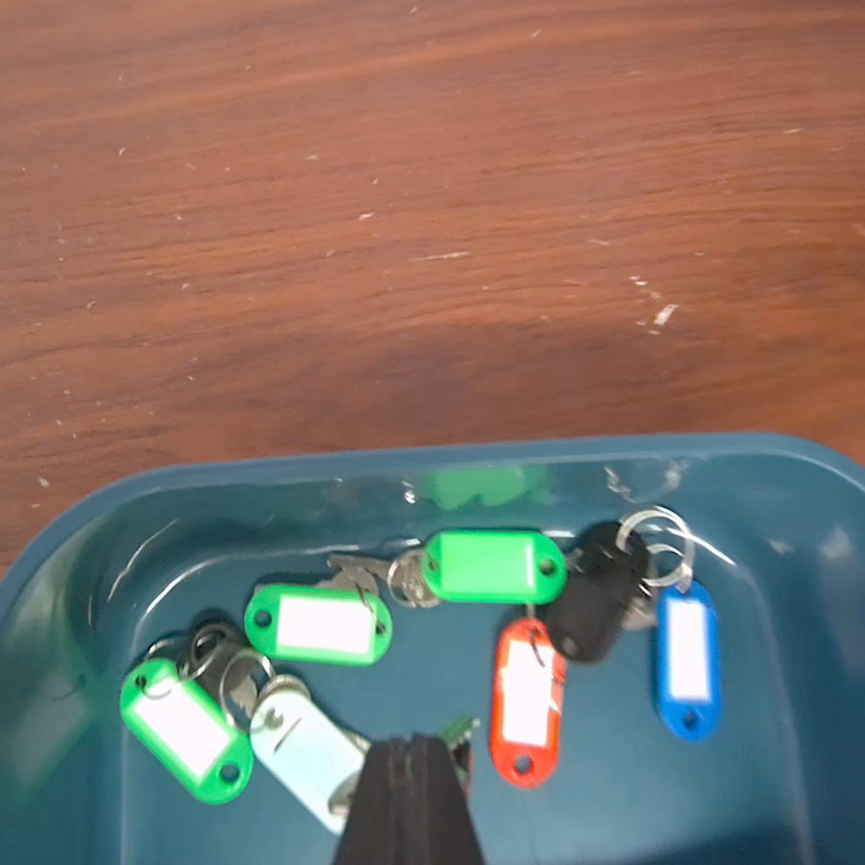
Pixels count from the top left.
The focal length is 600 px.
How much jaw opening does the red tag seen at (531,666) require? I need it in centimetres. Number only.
2.2
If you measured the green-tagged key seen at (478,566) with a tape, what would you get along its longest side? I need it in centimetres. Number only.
4.9
